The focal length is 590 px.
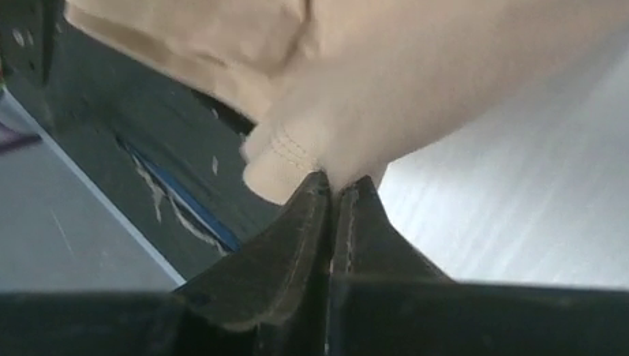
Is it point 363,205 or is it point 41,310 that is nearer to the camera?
point 41,310

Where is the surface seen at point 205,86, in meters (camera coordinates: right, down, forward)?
(-0.042, -0.036, 0.227)

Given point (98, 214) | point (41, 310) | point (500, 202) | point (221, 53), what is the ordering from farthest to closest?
point (98, 214) → point (221, 53) → point (500, 202) → point (41, 310)

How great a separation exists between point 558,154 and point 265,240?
0.104m

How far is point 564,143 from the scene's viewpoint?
0.163 metres

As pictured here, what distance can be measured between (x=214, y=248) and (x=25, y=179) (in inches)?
8.95

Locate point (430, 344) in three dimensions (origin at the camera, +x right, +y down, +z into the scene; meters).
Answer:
(0.007, 0.009, 0.033)

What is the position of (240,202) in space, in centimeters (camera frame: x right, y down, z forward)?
(-3.4, 1.1, 28.2)

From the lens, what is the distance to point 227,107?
26.2 centimetres

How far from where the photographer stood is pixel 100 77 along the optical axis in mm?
324

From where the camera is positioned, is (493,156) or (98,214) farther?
(98,214)

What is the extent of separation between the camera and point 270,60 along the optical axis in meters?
0.208

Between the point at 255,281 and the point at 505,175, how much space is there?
0.121 m

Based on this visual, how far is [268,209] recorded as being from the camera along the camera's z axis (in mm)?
270

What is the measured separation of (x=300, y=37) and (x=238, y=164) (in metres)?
0.086

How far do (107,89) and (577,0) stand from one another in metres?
0.259

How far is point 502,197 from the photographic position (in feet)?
0.608

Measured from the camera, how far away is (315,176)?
0.456 ft

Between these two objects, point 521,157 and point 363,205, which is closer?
point 363,205

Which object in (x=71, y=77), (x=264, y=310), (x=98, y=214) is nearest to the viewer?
(x=264, y=310)

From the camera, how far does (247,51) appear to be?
0.681ft

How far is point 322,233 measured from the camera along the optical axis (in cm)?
10.4
